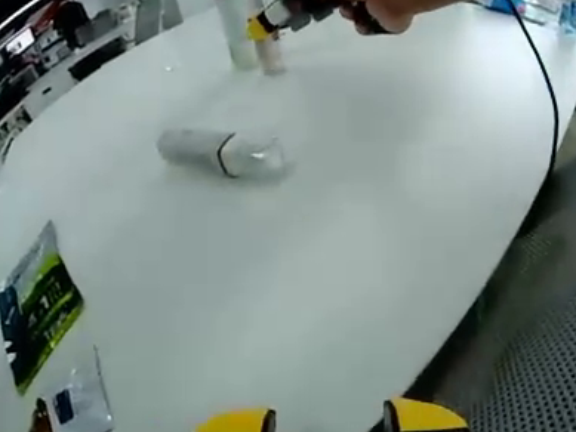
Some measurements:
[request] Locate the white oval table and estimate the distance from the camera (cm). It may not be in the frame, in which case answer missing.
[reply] (341,246), 18.7 cm
